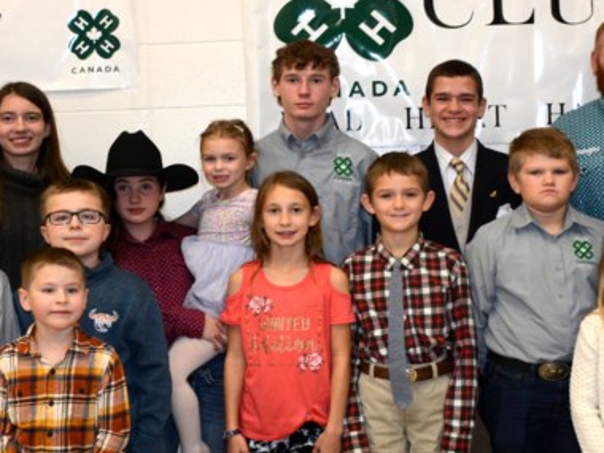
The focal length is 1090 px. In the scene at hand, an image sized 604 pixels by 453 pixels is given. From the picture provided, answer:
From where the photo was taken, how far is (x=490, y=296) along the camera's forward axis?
10.0 feet

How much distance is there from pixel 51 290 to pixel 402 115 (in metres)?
1.67

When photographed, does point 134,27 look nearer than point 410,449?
No

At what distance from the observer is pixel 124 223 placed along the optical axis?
343 centimetres

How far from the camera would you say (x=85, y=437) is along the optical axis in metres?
2.82

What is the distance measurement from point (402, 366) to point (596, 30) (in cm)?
158

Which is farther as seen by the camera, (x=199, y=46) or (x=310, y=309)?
(x=199, y=46)

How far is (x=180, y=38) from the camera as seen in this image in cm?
404

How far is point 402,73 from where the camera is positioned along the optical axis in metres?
3.98

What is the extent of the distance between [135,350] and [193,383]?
398mm

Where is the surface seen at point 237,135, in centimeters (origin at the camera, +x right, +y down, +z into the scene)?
(-19, -28, 338)

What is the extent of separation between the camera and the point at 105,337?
3.03m

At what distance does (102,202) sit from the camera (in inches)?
121

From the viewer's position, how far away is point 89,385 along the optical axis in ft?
9.23

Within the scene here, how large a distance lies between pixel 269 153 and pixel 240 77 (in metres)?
0.59

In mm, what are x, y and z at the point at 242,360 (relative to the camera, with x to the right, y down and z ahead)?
(-168, 381, 3117)

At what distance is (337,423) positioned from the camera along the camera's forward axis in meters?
3.02

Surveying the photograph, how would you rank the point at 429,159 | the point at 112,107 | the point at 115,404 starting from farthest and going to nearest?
the point at 112,107
the point at 429,159
the point at 115,404

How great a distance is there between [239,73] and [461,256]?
1234mm

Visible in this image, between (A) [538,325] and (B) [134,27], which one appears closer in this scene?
(A) [538,325]

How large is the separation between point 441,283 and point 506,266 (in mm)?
189

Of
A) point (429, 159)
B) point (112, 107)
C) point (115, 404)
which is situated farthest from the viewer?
point (112, 107)

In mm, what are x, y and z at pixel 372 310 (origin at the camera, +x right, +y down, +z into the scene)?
(199, 236, 3038)
